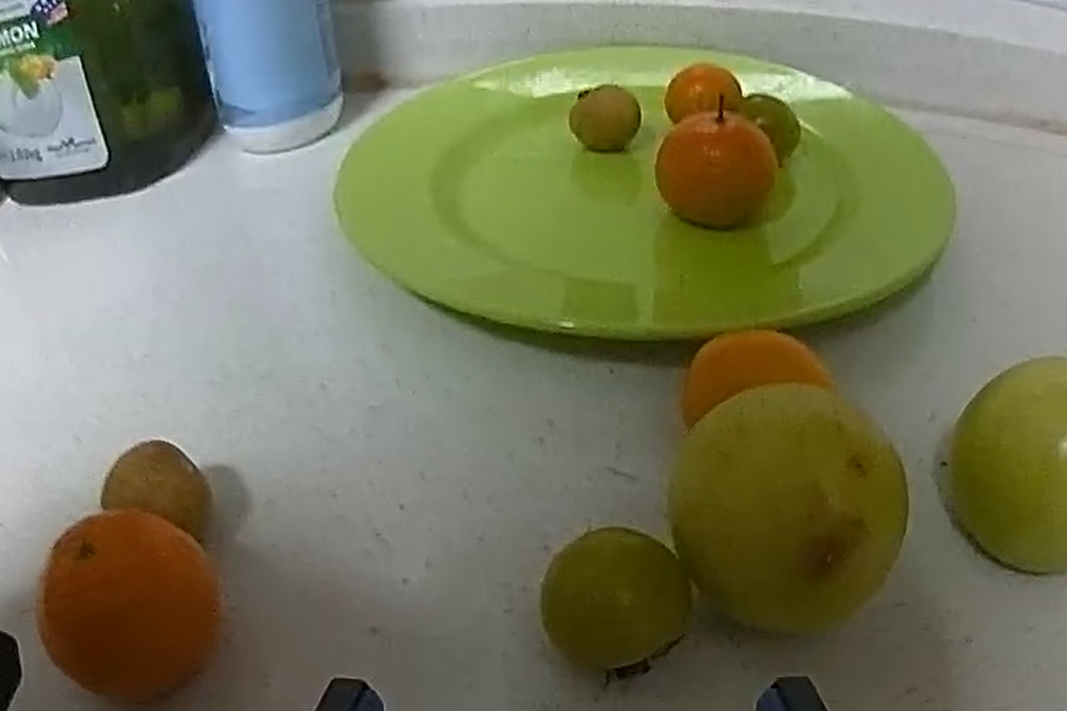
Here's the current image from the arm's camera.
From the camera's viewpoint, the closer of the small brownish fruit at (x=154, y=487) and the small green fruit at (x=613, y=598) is the small green fruit.
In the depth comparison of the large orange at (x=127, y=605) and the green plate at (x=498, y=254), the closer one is the large orange.
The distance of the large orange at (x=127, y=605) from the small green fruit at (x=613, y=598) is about 0.096 m.
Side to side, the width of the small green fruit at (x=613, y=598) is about 0.030 m.
